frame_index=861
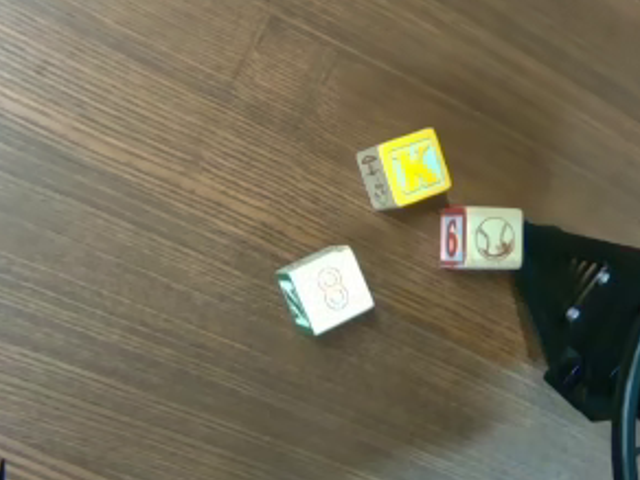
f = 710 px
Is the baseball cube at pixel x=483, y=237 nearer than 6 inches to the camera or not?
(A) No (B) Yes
A
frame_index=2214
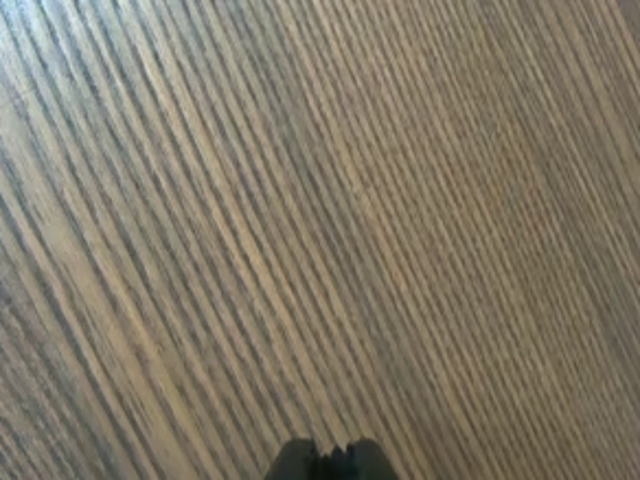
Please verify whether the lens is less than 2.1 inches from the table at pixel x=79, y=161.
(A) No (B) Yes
A
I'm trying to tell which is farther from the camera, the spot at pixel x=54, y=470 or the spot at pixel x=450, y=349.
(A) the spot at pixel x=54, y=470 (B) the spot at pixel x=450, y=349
B
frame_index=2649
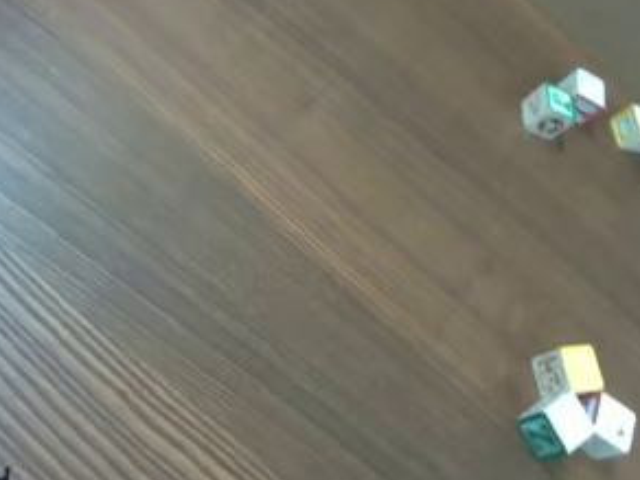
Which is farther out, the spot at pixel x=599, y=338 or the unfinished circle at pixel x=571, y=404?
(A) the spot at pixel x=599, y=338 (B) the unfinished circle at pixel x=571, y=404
A
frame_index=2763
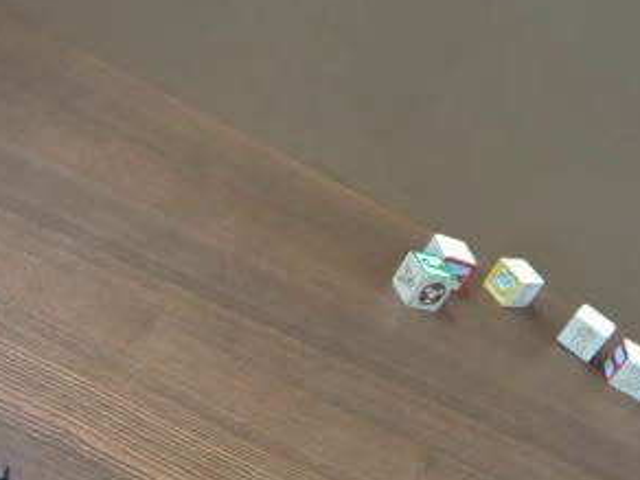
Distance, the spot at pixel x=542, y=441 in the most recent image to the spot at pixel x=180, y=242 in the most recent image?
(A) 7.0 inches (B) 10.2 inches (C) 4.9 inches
B
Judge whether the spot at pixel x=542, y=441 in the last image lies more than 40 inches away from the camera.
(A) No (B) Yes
A
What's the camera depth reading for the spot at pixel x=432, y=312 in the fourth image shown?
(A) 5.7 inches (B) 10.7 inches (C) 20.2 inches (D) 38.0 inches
C
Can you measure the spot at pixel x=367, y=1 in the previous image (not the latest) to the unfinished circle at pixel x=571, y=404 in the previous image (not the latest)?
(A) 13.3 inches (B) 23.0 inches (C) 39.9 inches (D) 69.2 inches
A
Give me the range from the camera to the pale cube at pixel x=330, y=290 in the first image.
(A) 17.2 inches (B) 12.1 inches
B
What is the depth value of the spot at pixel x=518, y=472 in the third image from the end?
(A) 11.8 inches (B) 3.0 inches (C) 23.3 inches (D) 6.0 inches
D
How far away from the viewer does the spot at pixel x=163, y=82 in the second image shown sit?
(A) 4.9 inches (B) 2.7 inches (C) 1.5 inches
A
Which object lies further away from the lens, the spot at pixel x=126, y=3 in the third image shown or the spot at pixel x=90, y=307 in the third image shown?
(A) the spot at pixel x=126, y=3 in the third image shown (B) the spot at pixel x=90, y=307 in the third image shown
A
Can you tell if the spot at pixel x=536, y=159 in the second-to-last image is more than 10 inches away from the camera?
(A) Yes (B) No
A
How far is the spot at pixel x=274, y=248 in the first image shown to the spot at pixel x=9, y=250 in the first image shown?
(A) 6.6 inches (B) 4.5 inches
B
